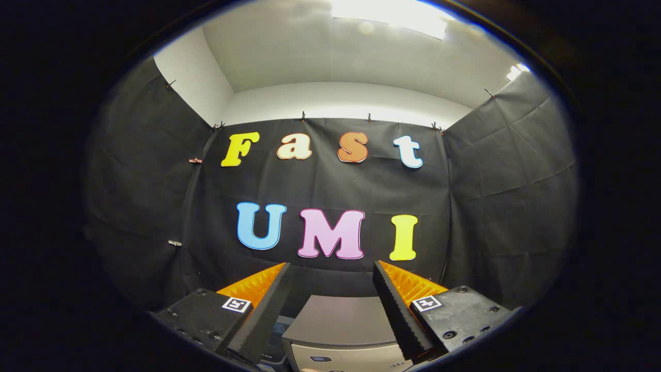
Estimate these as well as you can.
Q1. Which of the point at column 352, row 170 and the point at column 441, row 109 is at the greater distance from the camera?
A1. the point at column 441, row 109

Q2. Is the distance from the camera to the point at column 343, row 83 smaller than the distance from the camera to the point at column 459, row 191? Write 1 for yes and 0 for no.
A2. 0

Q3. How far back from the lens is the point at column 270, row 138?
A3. around 1111 mm

